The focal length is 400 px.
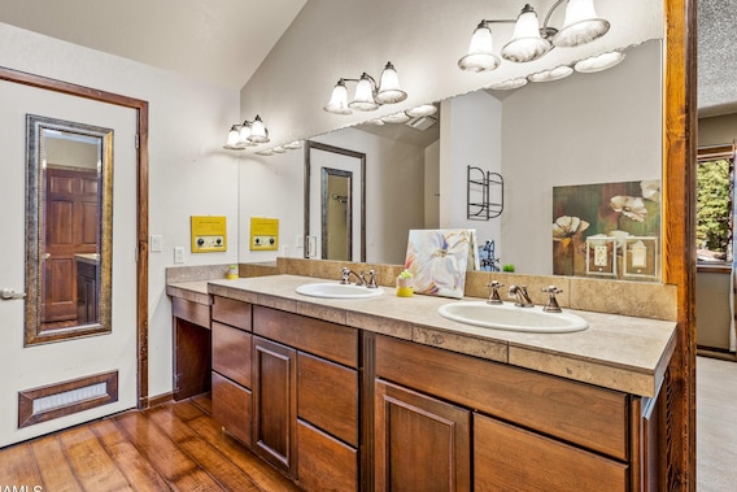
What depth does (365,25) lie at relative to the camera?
2.32m

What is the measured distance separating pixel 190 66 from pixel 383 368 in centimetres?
256

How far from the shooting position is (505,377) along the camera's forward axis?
44.4 inches

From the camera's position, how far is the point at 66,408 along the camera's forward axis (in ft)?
7.73

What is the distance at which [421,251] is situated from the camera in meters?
2.03

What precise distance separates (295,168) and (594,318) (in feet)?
6.95

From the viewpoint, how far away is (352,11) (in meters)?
2.39

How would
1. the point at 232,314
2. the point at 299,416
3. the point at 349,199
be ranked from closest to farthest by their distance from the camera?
the point at 299,416
the point at 232,314
the point at 349,199

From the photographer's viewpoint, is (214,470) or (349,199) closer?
(214,470)

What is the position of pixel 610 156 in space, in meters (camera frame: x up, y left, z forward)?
(0.35, -0.94, 1.57)

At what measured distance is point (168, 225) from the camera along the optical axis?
9.08ft

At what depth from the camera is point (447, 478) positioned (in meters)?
1.27

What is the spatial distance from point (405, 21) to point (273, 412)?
2.12 m

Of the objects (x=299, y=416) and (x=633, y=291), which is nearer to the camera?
(x=633, y=291)

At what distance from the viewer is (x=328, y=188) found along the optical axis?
266cm

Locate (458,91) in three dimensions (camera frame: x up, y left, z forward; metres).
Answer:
(0.75, -0.44, 1.93)

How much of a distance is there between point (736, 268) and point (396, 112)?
142 inches

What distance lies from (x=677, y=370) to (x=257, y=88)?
3.02m

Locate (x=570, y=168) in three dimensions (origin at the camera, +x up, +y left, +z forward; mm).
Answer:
(326, -840, 1679)

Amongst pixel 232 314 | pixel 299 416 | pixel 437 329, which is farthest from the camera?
pixel 232 314

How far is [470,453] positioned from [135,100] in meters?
2.81

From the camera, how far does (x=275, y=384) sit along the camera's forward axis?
6.15 feet
